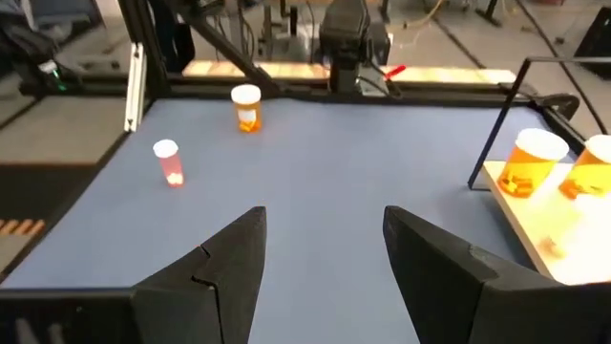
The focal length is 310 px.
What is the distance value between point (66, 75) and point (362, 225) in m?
0.65

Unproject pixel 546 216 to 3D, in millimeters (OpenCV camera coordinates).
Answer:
(259, 50, 329)

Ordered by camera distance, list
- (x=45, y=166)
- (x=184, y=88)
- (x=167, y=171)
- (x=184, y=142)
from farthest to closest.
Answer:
1. (x=45, y=166)
2. (x=184, y=88)
3. (x=184, y=142)
4. (x=167, y=171)

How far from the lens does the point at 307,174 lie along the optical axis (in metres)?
0.44

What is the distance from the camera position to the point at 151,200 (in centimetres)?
40.0

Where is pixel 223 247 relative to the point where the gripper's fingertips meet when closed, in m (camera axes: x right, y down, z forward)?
(-0.029, 0.000, -0.036)

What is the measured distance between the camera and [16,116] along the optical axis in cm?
211.4

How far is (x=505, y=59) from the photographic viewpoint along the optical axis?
2.68 metres

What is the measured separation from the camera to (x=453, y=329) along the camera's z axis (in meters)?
0.07

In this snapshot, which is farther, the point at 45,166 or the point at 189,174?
the point at 45,166

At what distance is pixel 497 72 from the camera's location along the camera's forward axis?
0.70 m

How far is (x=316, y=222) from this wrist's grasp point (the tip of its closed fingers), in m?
0.27

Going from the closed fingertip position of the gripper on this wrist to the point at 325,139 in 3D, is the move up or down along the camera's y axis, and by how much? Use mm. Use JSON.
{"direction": "up", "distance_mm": 68}

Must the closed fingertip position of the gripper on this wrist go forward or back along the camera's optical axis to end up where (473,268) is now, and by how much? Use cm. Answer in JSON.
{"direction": "back", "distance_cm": 4.4}

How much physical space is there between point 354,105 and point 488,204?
0.29 metres

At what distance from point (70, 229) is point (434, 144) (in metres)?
0.51

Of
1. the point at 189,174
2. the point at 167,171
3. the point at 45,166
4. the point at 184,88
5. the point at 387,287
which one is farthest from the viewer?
the point at 45,166

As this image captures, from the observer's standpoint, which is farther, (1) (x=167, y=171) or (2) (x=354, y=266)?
(1) (x=167, y=171)

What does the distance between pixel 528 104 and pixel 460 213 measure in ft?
1.14

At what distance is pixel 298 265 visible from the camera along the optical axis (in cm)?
33.2

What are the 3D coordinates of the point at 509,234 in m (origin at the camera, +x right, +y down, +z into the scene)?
(0.242, 0.077, 0.364)

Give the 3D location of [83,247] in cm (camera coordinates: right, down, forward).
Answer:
(-24.6, 8.6, 34.3)

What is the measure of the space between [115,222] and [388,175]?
357mm

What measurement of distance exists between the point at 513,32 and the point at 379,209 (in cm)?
383.0

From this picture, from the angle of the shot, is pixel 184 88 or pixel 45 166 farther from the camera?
pixel 45 166

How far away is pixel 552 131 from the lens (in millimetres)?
534

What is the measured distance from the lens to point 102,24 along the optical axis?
312.7cm
